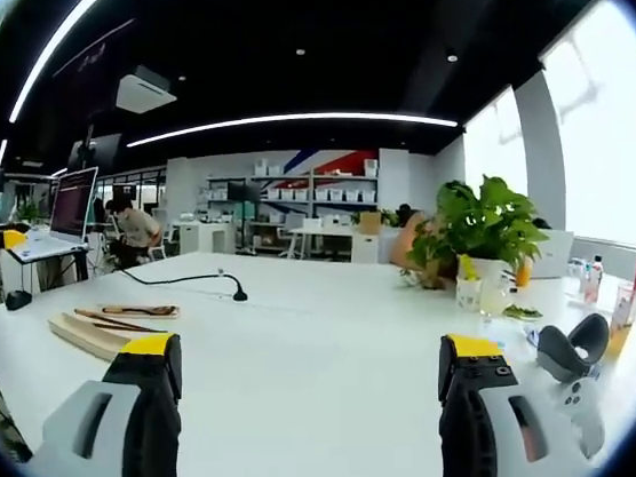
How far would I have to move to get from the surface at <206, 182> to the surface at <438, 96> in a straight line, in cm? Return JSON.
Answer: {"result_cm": 503}
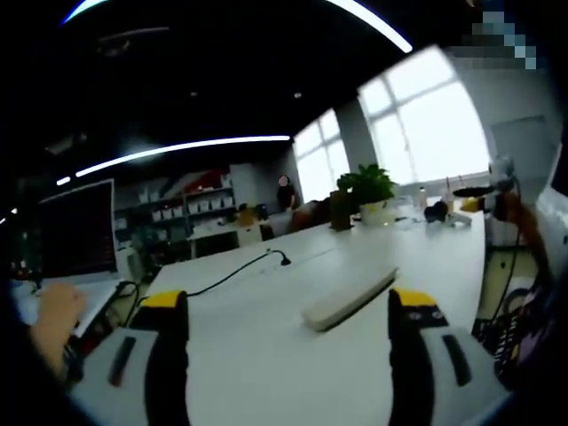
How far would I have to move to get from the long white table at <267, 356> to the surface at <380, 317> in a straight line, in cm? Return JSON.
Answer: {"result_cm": 19}
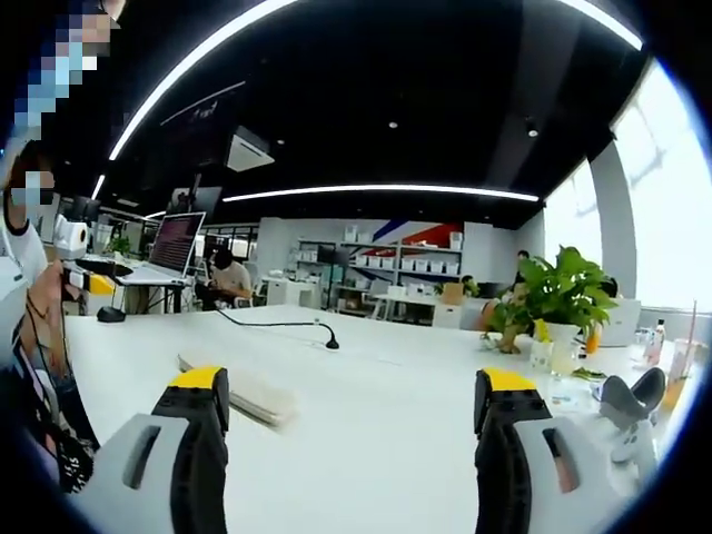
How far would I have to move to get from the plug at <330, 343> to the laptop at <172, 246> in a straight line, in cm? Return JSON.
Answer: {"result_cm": 68}
